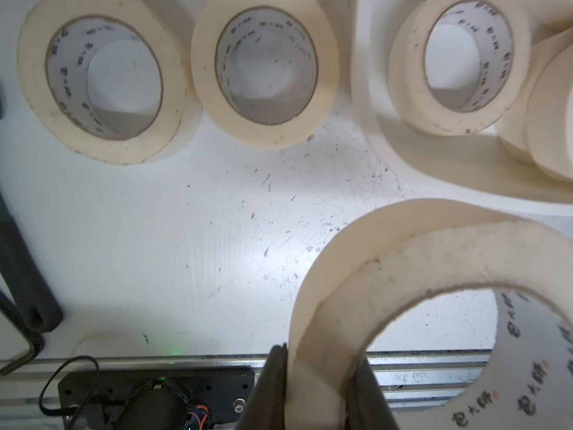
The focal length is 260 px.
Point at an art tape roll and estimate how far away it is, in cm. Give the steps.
Pixel: (85, 18)
Endpoints: (25, 96), (187, 55)
Size in the image = √((187 − 25)² + (96 − 55)²) = 167 px
Real size ≈ 12.1 cm
Distance from the camera = focal length × real size / size in the image = 260 × 12.1 / 167 = 18.8 cm
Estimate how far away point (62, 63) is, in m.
0.196
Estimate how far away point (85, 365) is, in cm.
27.2
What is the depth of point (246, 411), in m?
0.064
